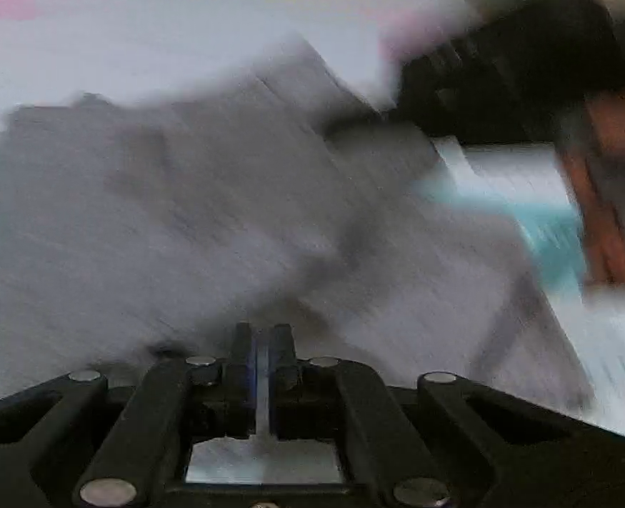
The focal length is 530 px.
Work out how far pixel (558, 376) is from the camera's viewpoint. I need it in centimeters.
32.4 centimeters

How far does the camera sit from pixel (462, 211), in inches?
15.7 inches

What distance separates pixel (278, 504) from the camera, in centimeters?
6.3 centimeters

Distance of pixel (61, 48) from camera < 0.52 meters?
yes

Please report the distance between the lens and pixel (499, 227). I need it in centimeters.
40.4 centimeters

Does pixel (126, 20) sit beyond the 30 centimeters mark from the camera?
yes

